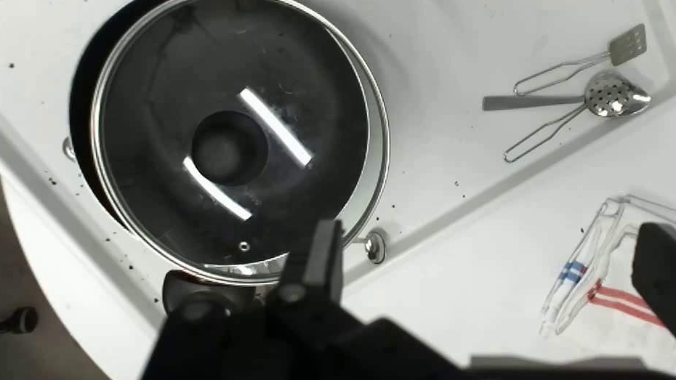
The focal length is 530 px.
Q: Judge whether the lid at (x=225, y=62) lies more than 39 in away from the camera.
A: no
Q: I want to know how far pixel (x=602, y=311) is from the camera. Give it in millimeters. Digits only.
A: 591
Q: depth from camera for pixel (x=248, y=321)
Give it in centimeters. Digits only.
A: 11.6
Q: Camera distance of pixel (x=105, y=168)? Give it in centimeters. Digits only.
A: 49.3
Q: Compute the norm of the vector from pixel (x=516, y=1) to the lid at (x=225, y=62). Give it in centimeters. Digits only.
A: 28.9
